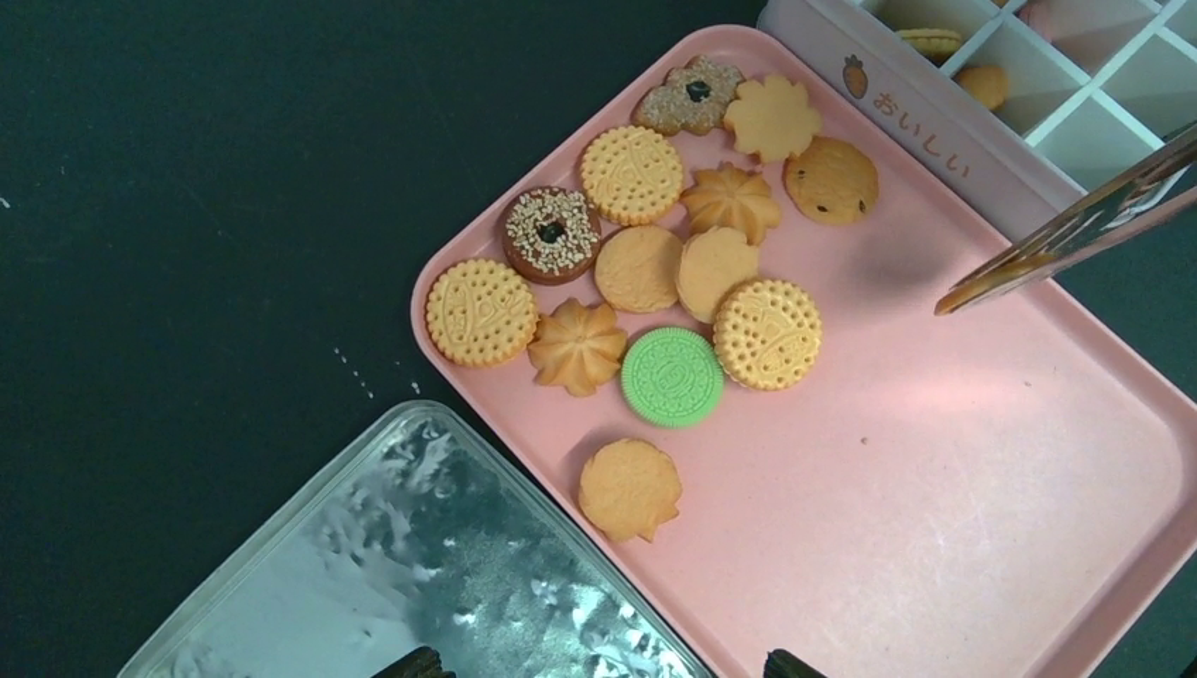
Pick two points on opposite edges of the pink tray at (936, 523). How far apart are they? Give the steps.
True size ~ 22.1 cm
Opposite edges: (646, 596), (978, 216)
Size in pixels = sqrt((978 - 646)**2 + (596 - 216)**2) = 505 px
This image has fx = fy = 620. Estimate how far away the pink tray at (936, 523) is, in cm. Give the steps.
Distance = focal length * true size / size in pixels = 620 * 22.1 / 505 = 27.1 cm
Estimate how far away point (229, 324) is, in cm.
28.3
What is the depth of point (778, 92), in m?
0.28
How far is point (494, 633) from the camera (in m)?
0.25
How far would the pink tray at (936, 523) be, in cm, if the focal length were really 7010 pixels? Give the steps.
Distance = focal length * true size / size in pixels = 7010 * 22.1 / 505 = 306.8 cm
